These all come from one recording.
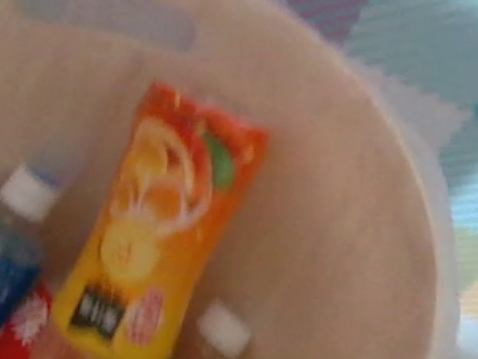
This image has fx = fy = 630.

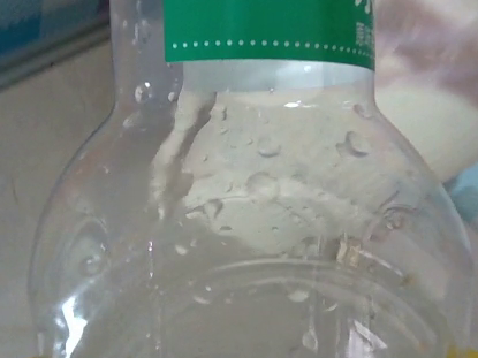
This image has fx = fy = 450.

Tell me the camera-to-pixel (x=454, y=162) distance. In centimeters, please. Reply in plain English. Around 28.0 cm.
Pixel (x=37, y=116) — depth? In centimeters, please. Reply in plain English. Roughly 40.0 cm from the viewpoint.
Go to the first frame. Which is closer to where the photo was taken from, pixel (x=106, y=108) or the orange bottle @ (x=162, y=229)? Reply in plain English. The orange bottle @ (x=162, y=229) is nearer the lens.
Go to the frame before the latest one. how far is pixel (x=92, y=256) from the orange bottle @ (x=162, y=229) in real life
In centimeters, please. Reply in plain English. Somewhere around 3.7 cm.
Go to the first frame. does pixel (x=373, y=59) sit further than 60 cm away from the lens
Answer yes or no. no
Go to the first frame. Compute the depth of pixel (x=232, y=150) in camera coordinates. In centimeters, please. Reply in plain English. It's about 27.6 cm away.
